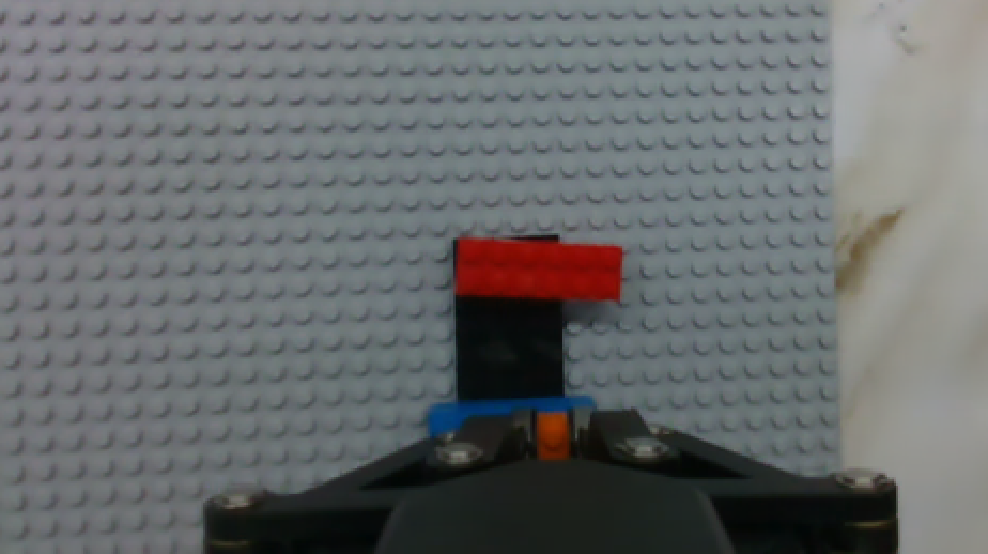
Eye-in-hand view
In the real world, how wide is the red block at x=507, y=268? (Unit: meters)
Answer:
0.016 metres
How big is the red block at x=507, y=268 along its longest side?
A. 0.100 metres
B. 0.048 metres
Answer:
B.
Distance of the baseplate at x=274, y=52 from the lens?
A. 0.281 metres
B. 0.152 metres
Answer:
A.
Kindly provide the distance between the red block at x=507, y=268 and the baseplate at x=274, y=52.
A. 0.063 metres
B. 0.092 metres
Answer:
B.
